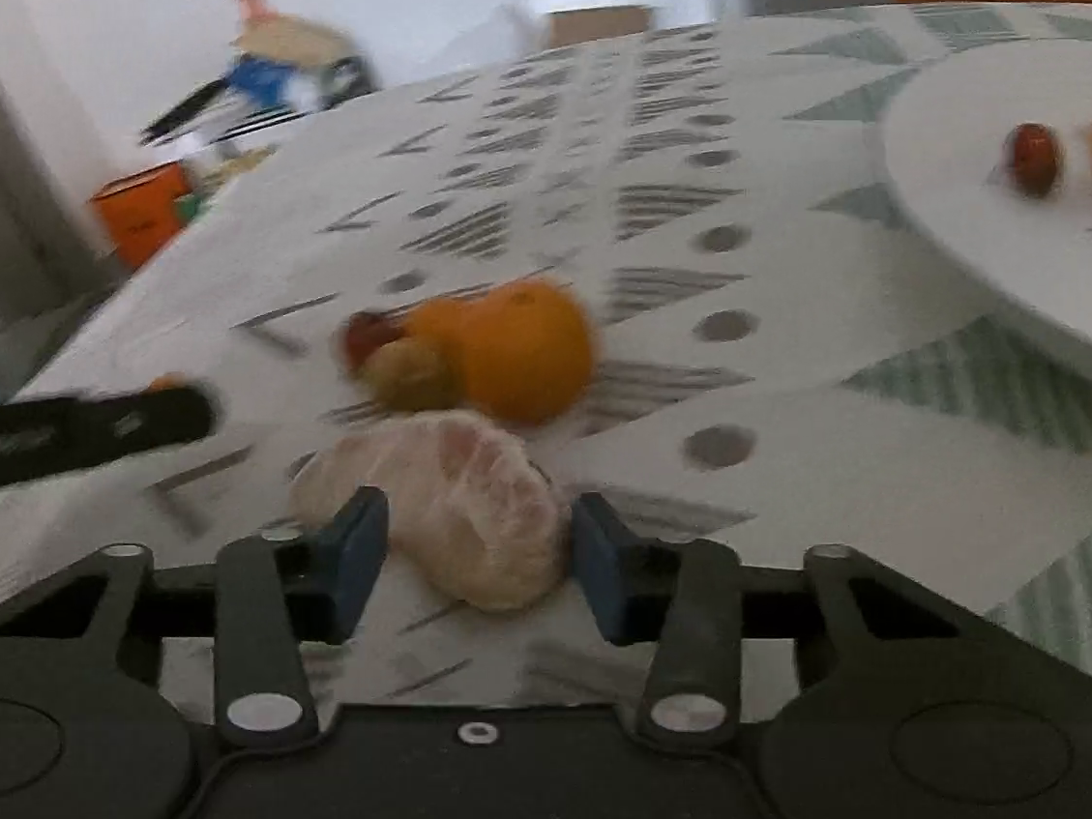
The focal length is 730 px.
Q1. Planning a pinch grasp on the orange fruit located at [530, 345]: how wide is it (centimetres)? A rough figure will do. Digits only.
A1. 4

Q2. dist the orange fruit located at [530, 345] to the white plate located at [1062, 249] (centimetres)? A rough figure will do. Digits only.
A2. 18

Q3. At what distance from the camera does the white plate appear (centimetres)? A rough figure will do. Digits only.
A3. 18

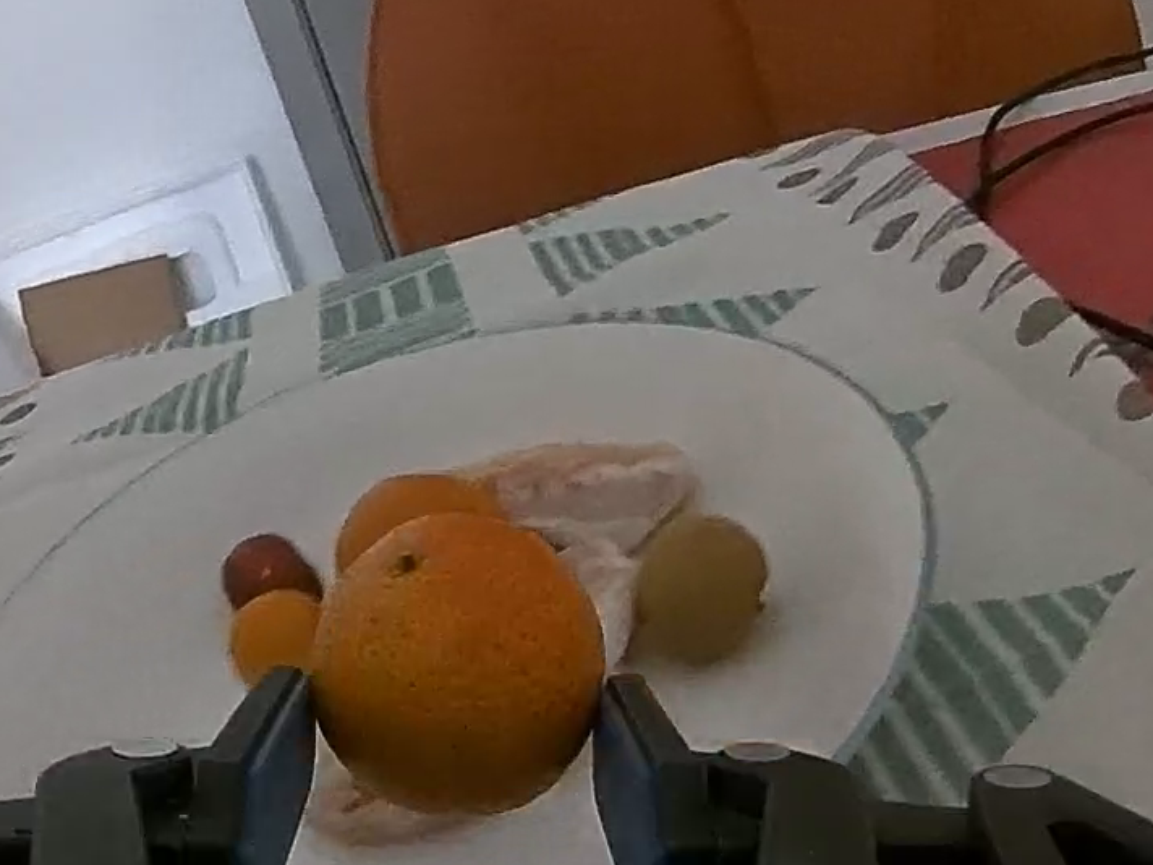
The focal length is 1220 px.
Q4. dist the white plate located at [115, 635] to the small orange fruit located at [268, 627] (centimetres)? A rough figure will do. Digits only.
A4. 4

Q5. At what distance from the camera does the large orange located at [457, 664] appear (centimetres)? A rough figure will do. Digits only.
A5. 13

